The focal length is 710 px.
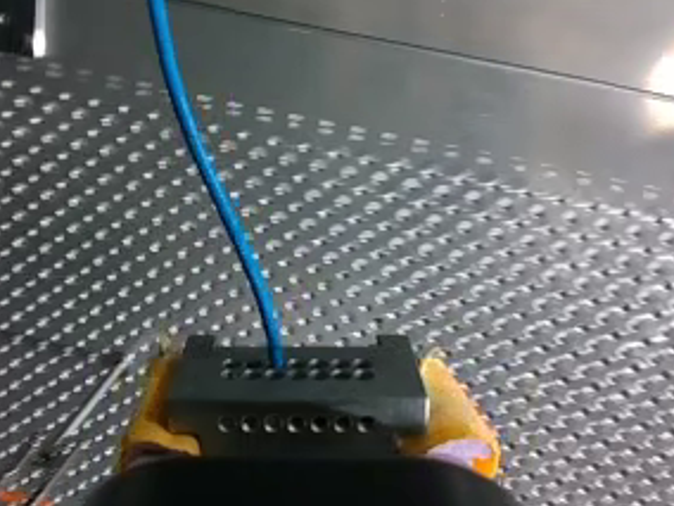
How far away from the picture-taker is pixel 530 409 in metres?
0.506

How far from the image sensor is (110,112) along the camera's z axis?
46.4 centimetres

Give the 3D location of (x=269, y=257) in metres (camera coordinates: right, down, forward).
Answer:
(-0.046, 0.003, 0.487)

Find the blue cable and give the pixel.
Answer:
[219,203]

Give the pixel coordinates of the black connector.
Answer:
(295,390)

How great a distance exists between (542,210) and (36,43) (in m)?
0.337

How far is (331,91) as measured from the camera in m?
0.448

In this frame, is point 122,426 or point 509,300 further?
point 122,426

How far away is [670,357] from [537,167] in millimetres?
157

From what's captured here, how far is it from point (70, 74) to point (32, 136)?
0.169 ft

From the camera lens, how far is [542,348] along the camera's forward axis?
0.492 metres

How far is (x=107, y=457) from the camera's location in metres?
0.556

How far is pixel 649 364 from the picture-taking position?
48.8 cm

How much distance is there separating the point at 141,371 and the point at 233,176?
0.556 feet

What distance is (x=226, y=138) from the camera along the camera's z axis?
1.519 ft

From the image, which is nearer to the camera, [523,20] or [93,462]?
[523,20]

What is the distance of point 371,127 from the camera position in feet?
1.486

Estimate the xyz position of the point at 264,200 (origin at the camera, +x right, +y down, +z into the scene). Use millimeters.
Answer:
(-48, -35, 476)
